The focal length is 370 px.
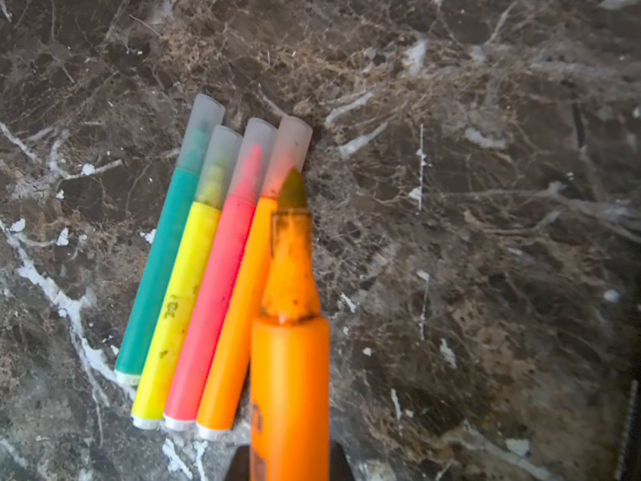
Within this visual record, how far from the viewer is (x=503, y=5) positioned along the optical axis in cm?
16.3

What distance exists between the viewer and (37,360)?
0.188 meters

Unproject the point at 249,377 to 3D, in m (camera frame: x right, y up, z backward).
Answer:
(-0.032, -0.057, -0.159)

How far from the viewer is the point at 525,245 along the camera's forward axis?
144 mm

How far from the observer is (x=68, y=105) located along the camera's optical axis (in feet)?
0.708

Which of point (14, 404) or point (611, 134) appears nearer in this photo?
point (611, 134)

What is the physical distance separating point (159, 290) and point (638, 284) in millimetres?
185

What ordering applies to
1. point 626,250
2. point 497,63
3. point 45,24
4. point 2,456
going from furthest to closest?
point 45,24 > point 2,456 > point 497,63 > point 626,250

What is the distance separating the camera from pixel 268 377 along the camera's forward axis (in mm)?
77

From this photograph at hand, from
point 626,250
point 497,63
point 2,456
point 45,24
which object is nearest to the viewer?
point 626,250

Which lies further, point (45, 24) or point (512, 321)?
point (45, 24)

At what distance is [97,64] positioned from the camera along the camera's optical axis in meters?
0.215

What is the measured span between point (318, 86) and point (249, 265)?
0.283 ft

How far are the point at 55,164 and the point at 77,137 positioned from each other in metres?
0.021

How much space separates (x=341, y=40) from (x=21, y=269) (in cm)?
21.7

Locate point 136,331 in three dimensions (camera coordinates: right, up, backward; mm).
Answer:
(-86, -39, -161)

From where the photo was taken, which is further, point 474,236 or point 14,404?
point 14,404

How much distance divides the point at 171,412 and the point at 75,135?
0.540 ft

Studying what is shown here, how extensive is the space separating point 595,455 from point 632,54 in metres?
0.134

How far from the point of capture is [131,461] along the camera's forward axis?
165mm

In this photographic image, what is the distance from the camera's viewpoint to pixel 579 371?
0.133 m

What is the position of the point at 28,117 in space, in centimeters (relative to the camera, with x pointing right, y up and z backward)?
(-18.9, 7.4, -22.3)

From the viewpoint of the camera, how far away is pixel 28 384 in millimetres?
187
